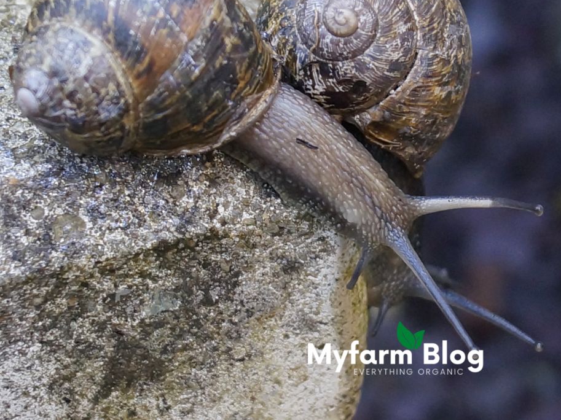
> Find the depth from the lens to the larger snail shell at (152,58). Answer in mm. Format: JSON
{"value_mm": 145}
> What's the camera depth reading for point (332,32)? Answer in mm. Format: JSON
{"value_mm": 156}
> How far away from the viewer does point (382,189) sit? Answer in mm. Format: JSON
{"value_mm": 162}
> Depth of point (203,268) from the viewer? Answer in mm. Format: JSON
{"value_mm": 155}
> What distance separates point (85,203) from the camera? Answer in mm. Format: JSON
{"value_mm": 151}
